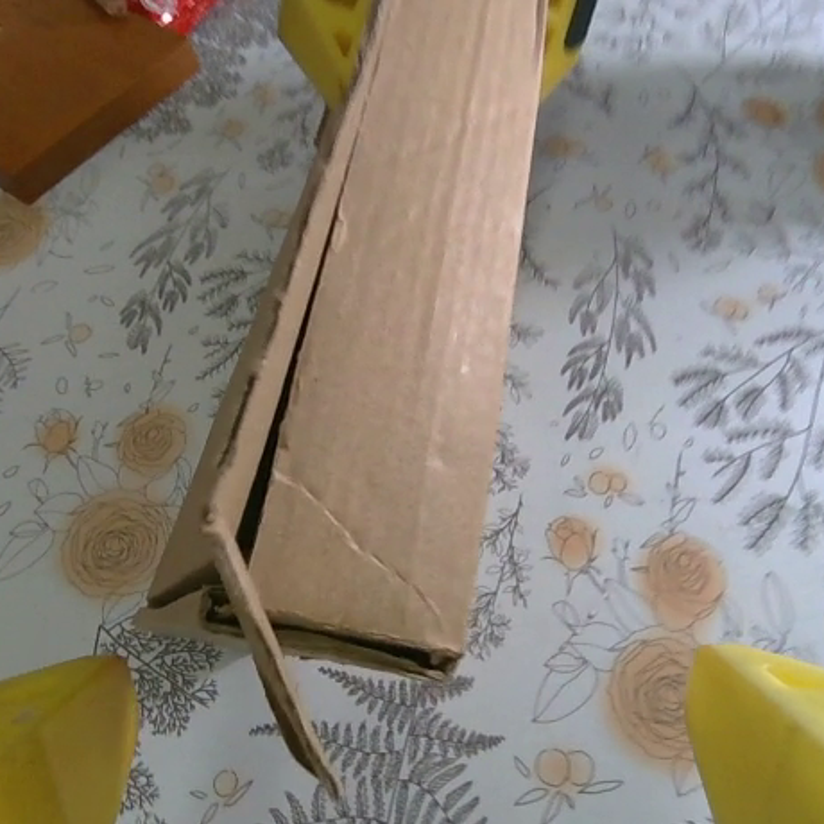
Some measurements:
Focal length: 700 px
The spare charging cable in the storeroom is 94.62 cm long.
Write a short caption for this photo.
Worn cardboard box on floral cloth
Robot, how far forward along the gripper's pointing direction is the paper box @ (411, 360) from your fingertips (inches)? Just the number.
1.5
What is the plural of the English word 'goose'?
The plural of 'goose' is 'geese'.
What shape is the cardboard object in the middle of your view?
It is long and narrow, roughly a rectangular box, with a torn strip sticking out at the near end.
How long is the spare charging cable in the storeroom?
The spare charging cable is 94.62 cm long.
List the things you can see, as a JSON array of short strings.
["long cardboard box", "brown block-like object", "shiny red item", "floral-patterned surface", "yellow gripper fingers", "yellow object behind the cardboard box"]
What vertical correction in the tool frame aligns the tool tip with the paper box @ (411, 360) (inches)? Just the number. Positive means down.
-1.3
